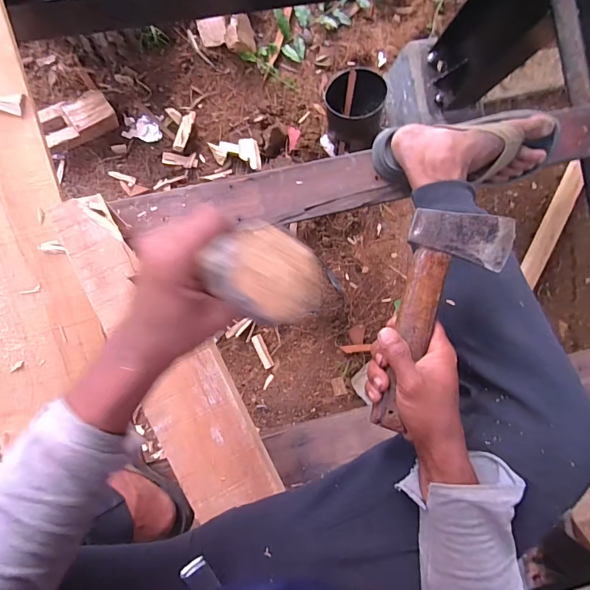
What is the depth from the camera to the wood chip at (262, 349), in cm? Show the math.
Edges: (254, 335), (270, 369)
Real size across the line of sight ≈ 13.3 cm
Size in pixels = √((270 − 254)² + (369 − 335)²) = 38 px
Focal length ≈ 380 px
Distance from the camera = focal length × real size / size in pixels = 380 × 13.3 / 38 = 133.0 cm
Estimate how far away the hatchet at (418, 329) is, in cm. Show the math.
Edges: (447, 211), (402, 432)
Real size across the line of sight ≈ 22.8 cm
Size in pixels = √((447 − 402)² + (432 − 211)²) = 226 px
Distance from the camera = focal length × real size / size in pixels = 380 × 22.8 / 226 = 38.3 cm
